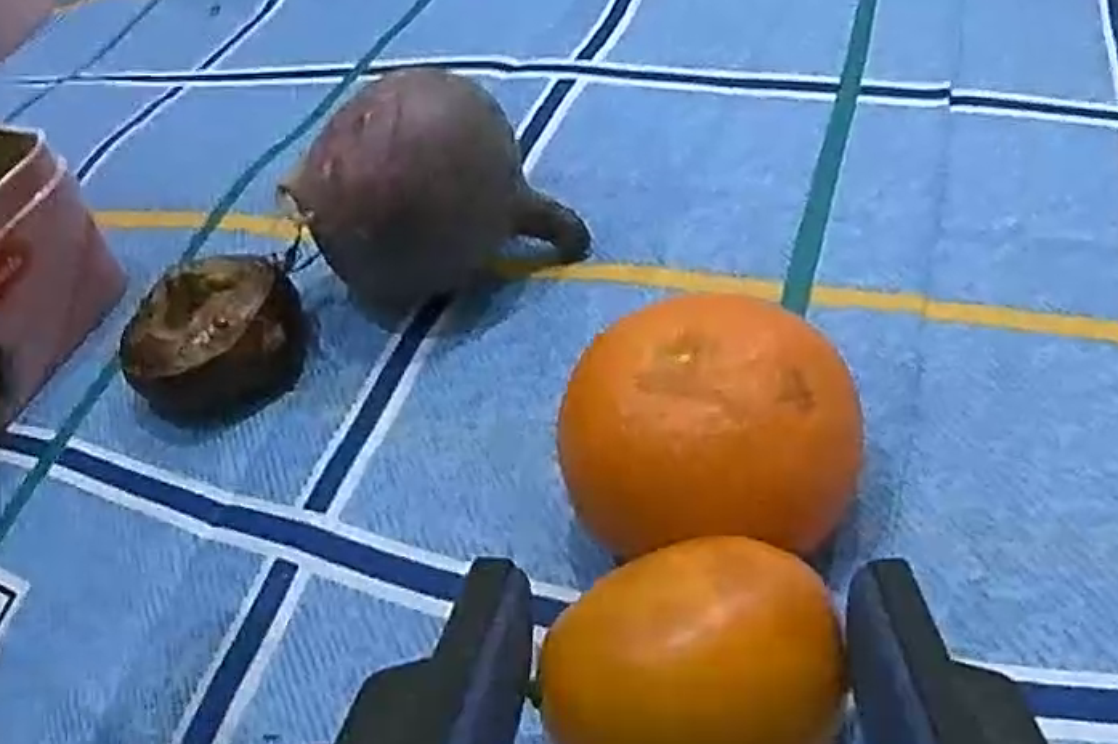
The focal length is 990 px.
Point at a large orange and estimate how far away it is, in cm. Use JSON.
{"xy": [711, 417], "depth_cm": 13.8}
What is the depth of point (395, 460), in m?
0.178
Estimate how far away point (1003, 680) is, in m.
0.092
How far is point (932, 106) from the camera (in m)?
0.239
